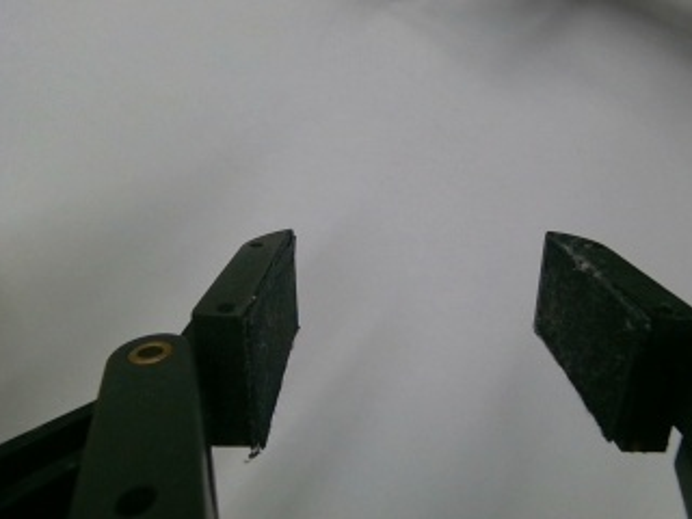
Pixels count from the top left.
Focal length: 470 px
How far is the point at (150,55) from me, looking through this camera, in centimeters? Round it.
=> 23 cm.
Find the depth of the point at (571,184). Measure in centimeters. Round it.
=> 23 cm.
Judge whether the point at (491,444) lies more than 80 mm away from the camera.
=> Yes.
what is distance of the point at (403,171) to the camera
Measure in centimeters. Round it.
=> 22 cm.
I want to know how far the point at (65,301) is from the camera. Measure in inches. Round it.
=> 7 in.
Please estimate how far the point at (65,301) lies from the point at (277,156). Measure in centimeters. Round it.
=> 10 cm.
